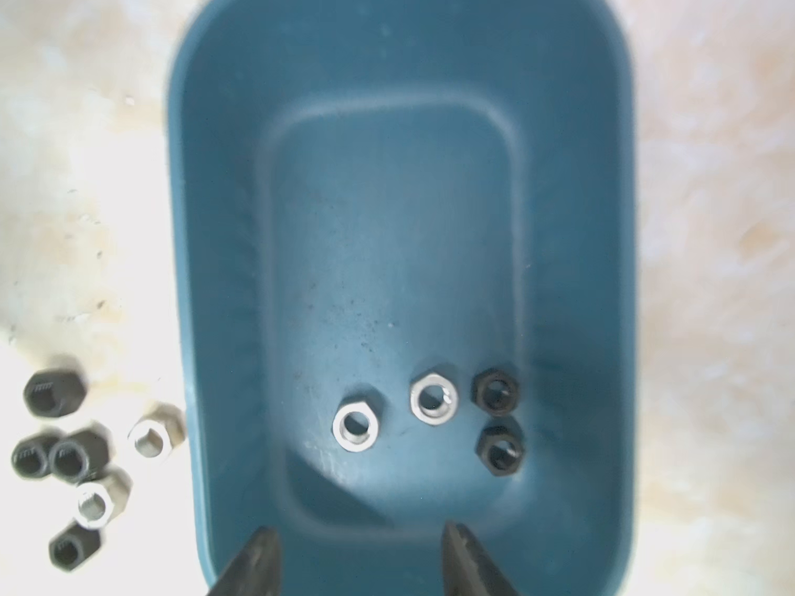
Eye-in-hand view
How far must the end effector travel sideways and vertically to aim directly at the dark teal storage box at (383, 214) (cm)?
0.9 centimetres right, 5.6 centimetres up
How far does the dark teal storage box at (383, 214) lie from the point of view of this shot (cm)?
Approx. 18.8 centimetres
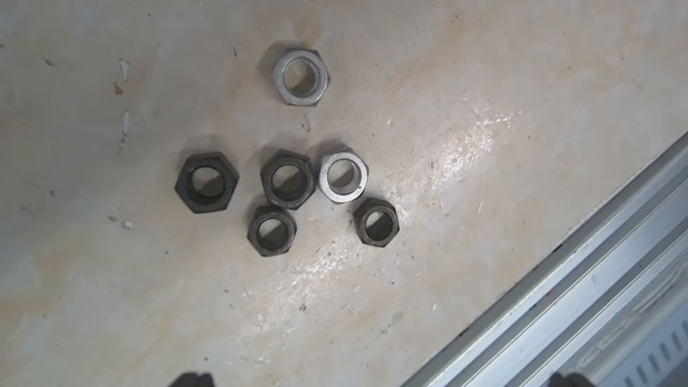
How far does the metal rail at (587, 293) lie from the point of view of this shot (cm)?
Approx. 25.6 centimetres
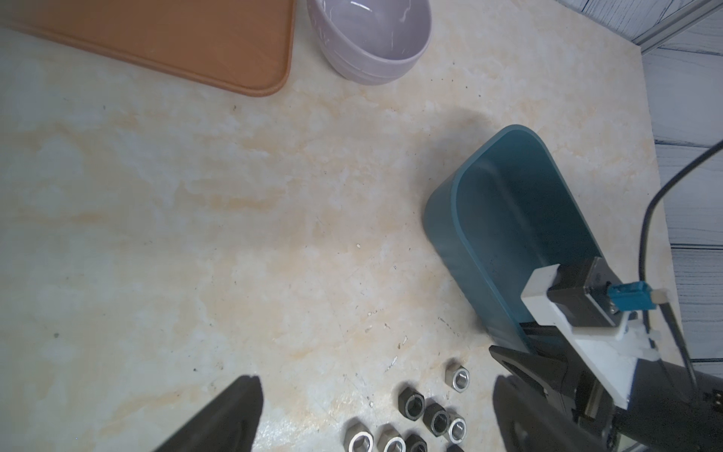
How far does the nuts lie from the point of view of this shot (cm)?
Approx. 26.3 centimetres
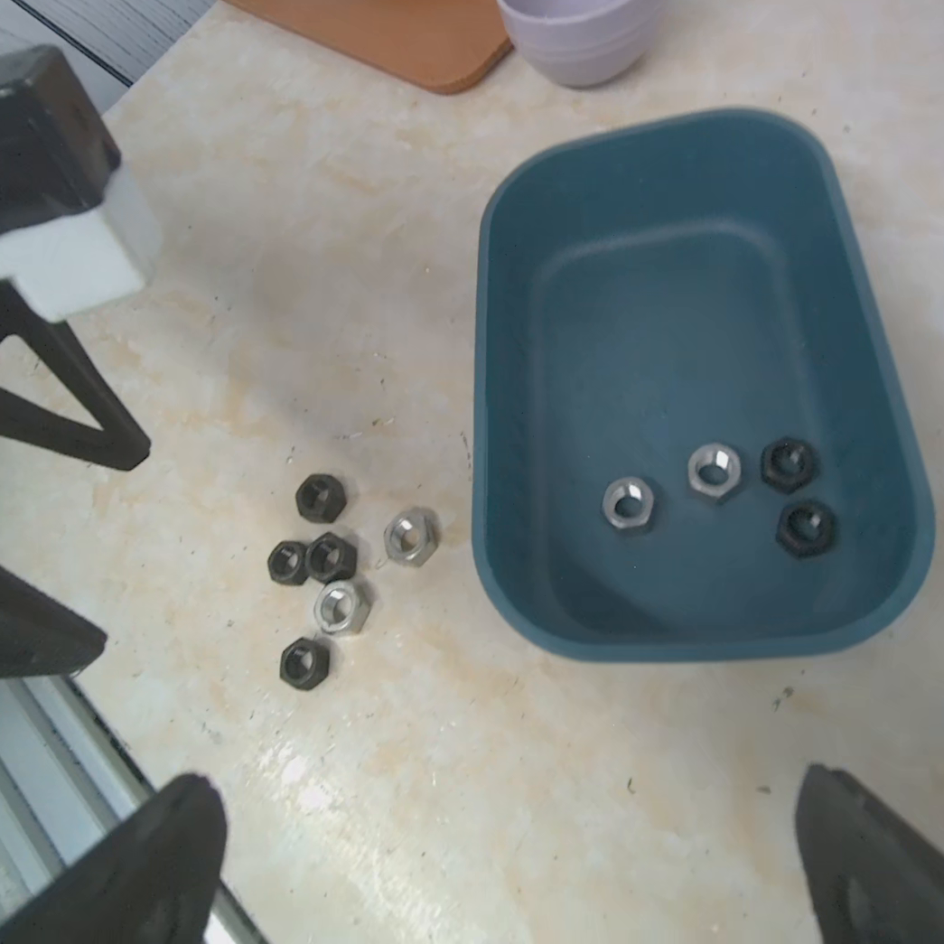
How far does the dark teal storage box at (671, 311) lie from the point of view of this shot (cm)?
Approx. 32.9 centimetres
